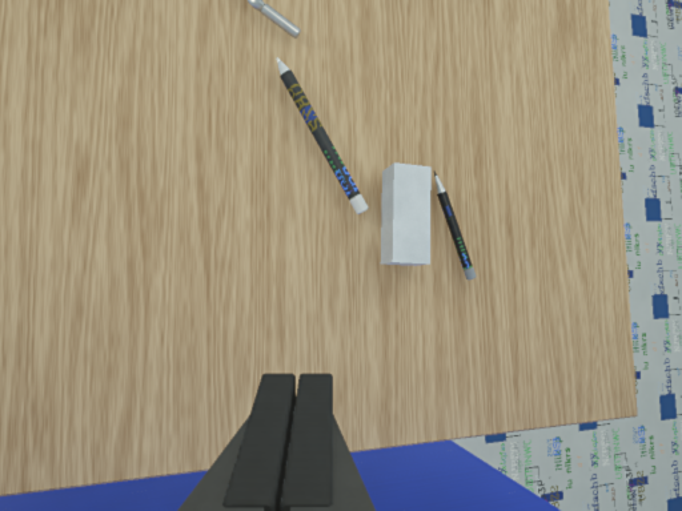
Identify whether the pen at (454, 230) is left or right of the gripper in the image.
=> right
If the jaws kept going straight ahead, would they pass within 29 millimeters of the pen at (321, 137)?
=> no
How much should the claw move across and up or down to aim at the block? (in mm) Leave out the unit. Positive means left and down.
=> -66, -2
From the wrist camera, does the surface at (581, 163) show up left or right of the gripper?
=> right
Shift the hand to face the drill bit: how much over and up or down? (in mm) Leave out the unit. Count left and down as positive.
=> 37, -155
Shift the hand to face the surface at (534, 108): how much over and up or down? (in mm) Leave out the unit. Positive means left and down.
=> -205, -90
